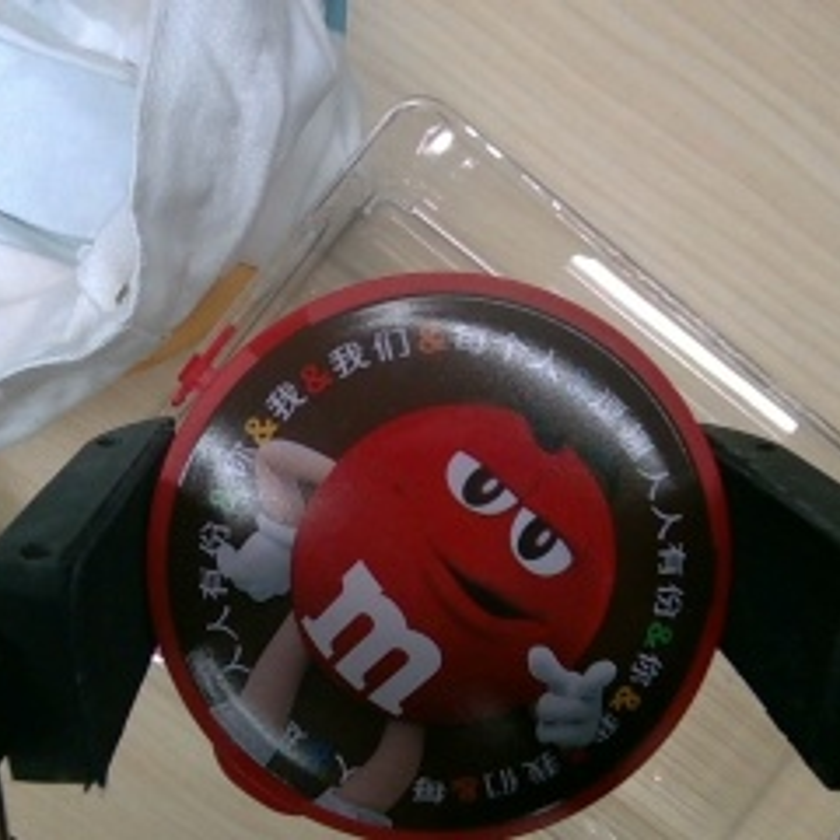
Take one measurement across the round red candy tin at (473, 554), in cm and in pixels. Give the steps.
Actual span ≈ 5.3 cm
Edge pixels: (152, 554), (726, 554)
Span in pixels = 726 − 152 = 574 px
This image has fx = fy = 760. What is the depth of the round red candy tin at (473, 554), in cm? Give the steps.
Depth = focal length × actual span / span in pixels = 760 × 5.3 / 574 = 7.0 cm
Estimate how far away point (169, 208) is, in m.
0.16
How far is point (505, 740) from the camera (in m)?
0.07
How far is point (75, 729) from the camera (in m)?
0.06
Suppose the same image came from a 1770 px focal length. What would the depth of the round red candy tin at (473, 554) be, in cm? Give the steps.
Depth = focal length × actual span / span in pixels = 1770 × 5.3 / 574 = 16.3 cm
